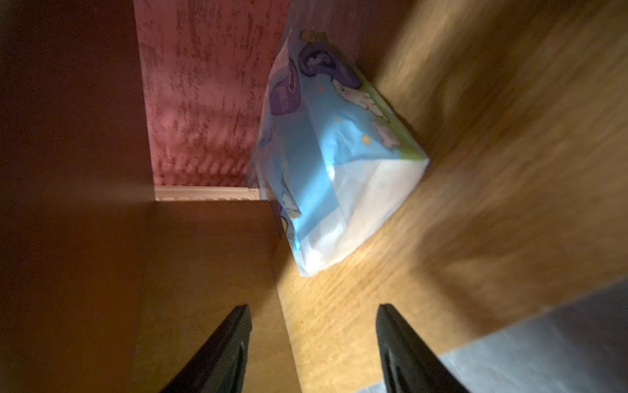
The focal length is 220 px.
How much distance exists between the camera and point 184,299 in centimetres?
24.1

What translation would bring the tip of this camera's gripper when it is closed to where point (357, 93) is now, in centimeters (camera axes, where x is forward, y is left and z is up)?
(3.1, -2.7, 10.3)

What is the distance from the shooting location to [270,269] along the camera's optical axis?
29.4cm

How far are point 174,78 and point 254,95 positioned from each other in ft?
0.439

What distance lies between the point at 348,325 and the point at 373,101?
0.140 meters

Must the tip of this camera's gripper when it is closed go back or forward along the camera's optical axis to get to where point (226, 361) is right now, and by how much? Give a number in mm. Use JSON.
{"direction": "back", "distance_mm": 29}

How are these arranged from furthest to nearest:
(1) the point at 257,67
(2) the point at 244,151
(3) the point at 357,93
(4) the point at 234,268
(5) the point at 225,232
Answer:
(2) the point at 244,151 → (1) the point at 257,67 → (5) the point at 225,232 → (4) the point at 234,268 → (3) the point at 357,93

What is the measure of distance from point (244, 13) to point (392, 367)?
1.374 ft

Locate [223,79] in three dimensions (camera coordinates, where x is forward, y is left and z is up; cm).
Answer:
(39.4, 15.4, 18.8)

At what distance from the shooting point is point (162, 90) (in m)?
0.379

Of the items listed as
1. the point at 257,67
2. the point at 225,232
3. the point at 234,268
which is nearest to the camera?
the point at 234,268

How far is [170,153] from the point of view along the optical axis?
0.479m

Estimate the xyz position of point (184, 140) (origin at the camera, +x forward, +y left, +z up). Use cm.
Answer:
(46.4, 26.5, 10.2)

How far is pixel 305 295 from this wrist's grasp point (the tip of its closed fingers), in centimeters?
12.4

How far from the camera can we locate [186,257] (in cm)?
27.3

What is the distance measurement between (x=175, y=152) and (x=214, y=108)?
0.458 feet

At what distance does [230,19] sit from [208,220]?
0.931 ft

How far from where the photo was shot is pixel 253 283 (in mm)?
275

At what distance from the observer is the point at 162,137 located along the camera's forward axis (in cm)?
44.5

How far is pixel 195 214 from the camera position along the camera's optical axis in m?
0.319

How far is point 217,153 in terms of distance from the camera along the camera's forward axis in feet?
1.684

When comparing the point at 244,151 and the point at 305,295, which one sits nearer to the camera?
the point at 305,295

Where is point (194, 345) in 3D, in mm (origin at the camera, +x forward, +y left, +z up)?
(217, 114, -141)

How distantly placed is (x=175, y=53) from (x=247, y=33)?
0.382 feet

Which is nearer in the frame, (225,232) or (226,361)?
(226,361)

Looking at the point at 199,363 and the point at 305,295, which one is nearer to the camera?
the point at 199,363

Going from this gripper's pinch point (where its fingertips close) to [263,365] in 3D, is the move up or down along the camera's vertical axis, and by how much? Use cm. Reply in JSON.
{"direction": "down", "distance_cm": 11.0}
